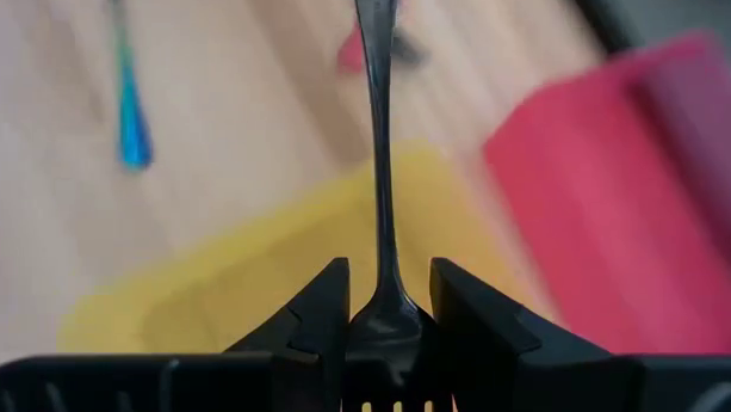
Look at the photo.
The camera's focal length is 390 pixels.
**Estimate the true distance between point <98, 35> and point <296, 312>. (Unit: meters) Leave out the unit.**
0.252

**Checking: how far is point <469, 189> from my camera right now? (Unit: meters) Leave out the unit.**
0.277

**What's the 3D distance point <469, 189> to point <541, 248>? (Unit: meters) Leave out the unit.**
0.068

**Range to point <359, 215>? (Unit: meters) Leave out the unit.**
0.249

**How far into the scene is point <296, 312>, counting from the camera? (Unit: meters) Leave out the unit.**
0.072

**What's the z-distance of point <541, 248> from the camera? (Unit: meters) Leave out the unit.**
0.279

